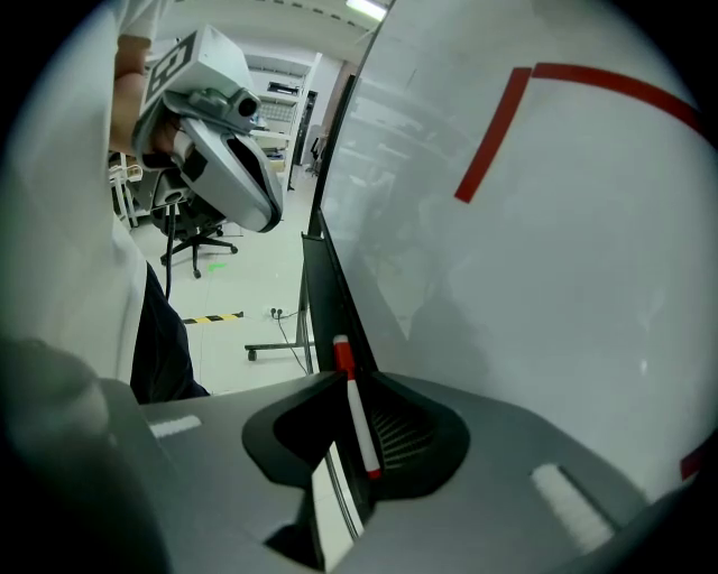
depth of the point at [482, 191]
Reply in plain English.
Maybe 2.4 inches.

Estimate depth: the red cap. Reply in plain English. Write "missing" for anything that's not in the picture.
Looks like 5.7 inches.

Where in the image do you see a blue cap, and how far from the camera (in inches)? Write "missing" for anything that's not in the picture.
missing

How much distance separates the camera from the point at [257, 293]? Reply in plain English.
Close to 42.0 inches.

